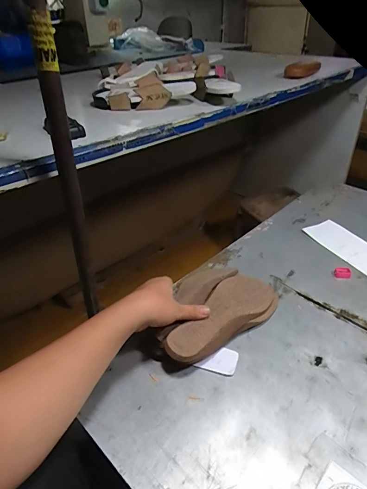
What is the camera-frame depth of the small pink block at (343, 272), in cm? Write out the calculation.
Edges: (333, 272), (351, 272)
Actual span across the line of sight ≈ 4.0 cm
Span in pixels = 351 − 333 = 18 px
Focal length ≈ 340 px
Distance = focal length × actual span / span in pixels = 340 × 4.0 / 18 = 75.6 cm
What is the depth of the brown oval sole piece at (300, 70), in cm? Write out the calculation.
Edges: (284, 71), (320, 68)
Actual span across the line of sight ≈ 11.2 cm
Span in pixels = √((320 − 284)² + (71 − 68)²) = 36 px
Distance = focal length × actual span / span in pixels = 340 × 11.2 / 36 = 105.8 cm
